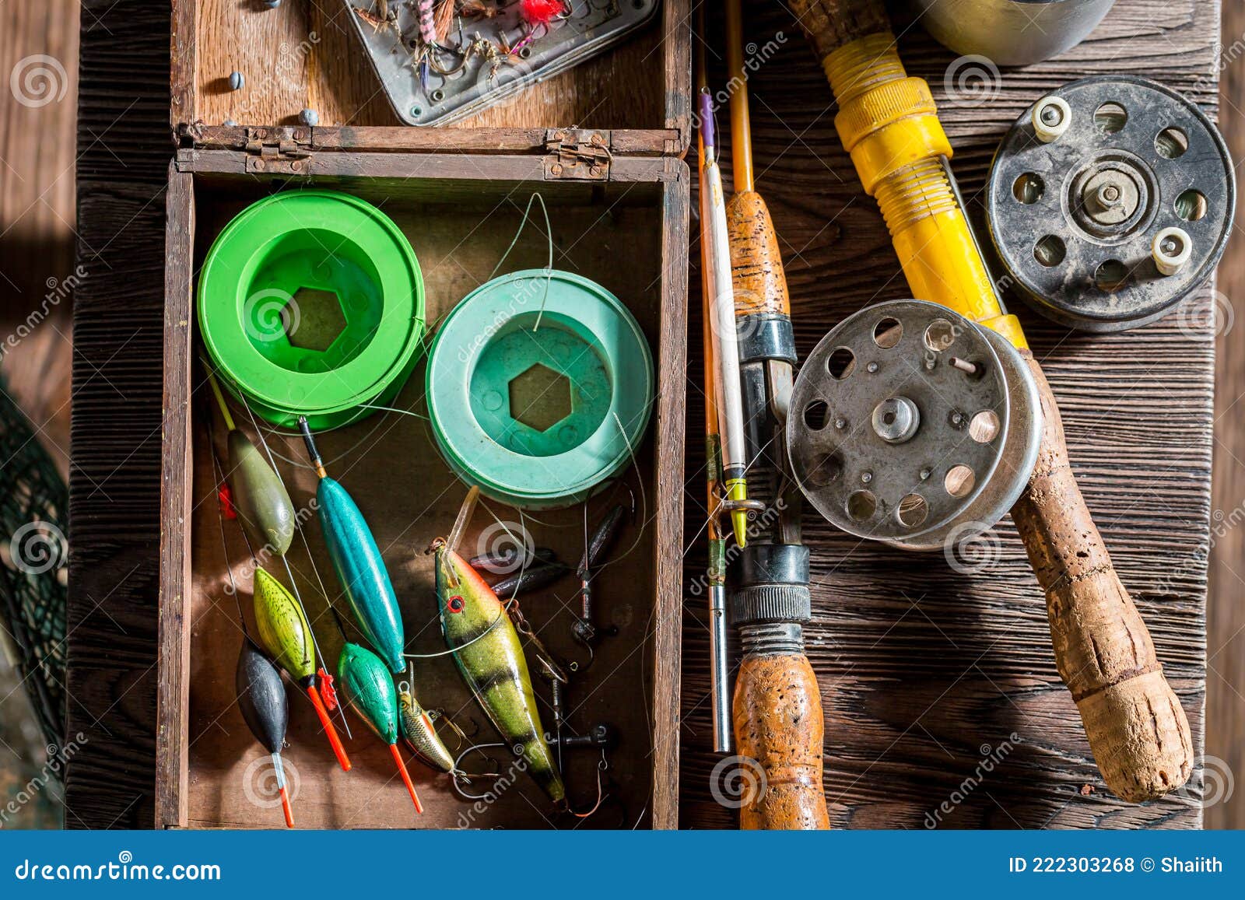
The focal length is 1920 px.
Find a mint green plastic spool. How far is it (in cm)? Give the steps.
Pixel: (539, 389)
Opposite edges: (517, 506), (562, 271)
Apparent size = √((562 - 517)² + (506 - 271)²) = 239 px
Physical size ≈ 8.3 cm
Distance = focal length · physical size / apparent size = 1920 · 8.3 / 239 = 66.7 cm
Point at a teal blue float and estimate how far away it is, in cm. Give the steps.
Pixel: (362, 572)
Opposite edges: (325, 476), (400, 670)
Apparent size = √((400 - 325)² + (670 - 476)²) = 208 px
Physical size ≈ 7.2 cm
Distance = focal length · physical size / apparent size = 1920 · 7.2 / 208 = 66.5 cm
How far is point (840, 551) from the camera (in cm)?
69.5
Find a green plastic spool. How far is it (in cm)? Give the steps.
Pixel: (313, 308)
Opposite edges: (290, 190), (335, 427)
Apparent size = √((335 - 290)² + (427 - 190)²) = 241 px
Physical size ≈ 8.4 cm
Distance = focal length · physical size / apparent size = 1920 · 8.4 / 241 = 66.9 cm
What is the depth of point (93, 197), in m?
0.723
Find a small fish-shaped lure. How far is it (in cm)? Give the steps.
Pixel: (492, 663)
Opposite edges: (437, 541), (557, 800)
Apparent size = √((557 - 437)² + (800 - 541)²) = 285 px
Physical size ≈ 9.8 cm
Distance = focal length · physical size / apparent size = 1920 · 9.8 / 285 = 66.0 cm
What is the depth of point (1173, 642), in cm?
69.1
